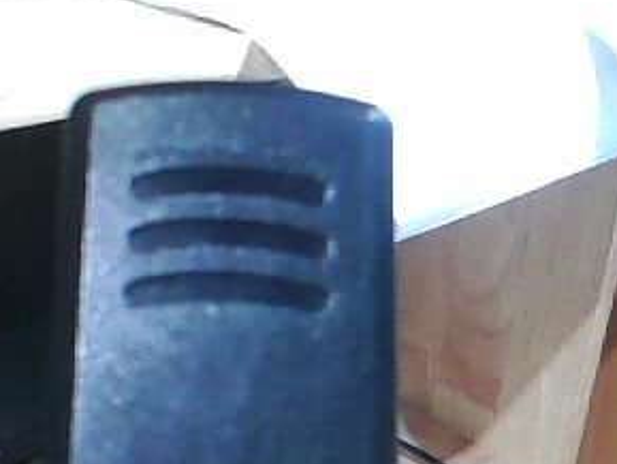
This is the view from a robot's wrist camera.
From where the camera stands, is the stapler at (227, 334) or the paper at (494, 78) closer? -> The stapler
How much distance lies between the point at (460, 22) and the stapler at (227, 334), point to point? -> 14.7 inches
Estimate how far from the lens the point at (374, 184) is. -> 3.6 inches
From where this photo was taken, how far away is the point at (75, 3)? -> 16.3 inches
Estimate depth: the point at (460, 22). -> 17.4 inches
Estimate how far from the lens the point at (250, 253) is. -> 3.4 inches
